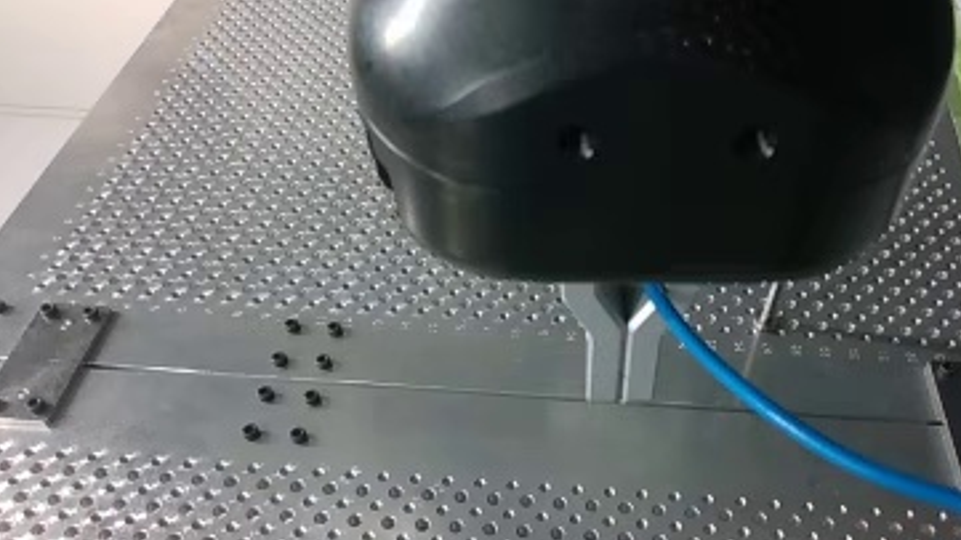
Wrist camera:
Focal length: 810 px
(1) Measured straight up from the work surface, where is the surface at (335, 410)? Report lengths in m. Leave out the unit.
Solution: 0.000
